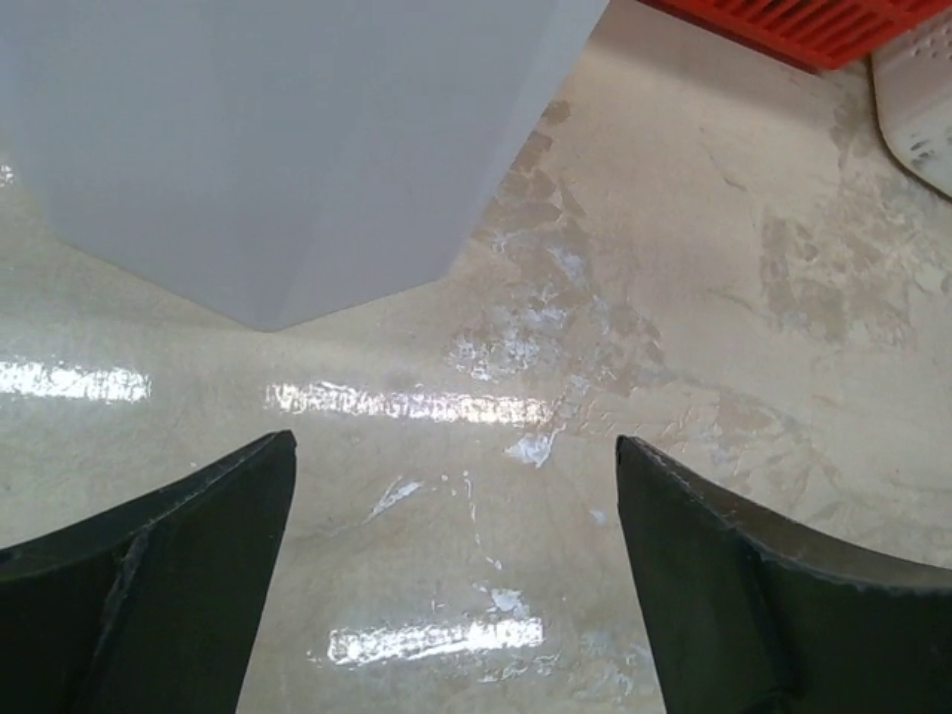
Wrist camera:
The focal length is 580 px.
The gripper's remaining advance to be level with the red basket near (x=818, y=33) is 33.3 cm.
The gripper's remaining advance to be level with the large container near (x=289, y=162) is 6.2 cm.
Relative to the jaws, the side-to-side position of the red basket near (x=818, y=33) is 23.1 cm right.
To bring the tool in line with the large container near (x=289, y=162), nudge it left.
